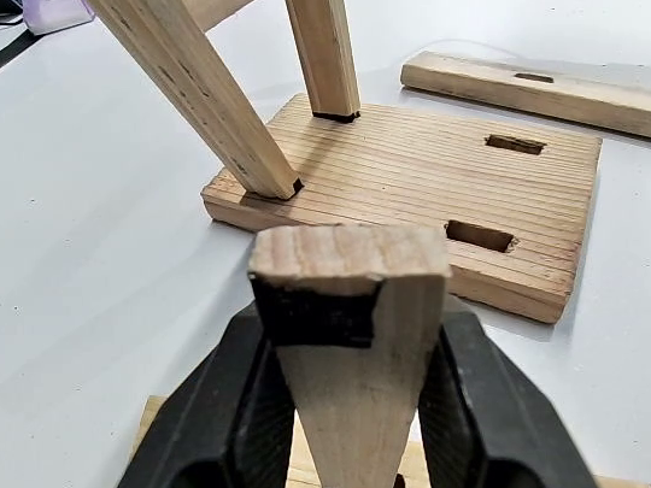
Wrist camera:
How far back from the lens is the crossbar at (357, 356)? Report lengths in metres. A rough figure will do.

0.07

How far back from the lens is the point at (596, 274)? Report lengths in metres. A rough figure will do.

0.19

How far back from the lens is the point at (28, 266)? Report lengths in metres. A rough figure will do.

0.27

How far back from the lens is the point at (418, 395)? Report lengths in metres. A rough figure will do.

0.08

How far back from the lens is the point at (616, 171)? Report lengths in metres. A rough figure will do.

0.23

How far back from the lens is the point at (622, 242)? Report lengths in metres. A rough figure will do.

0.20

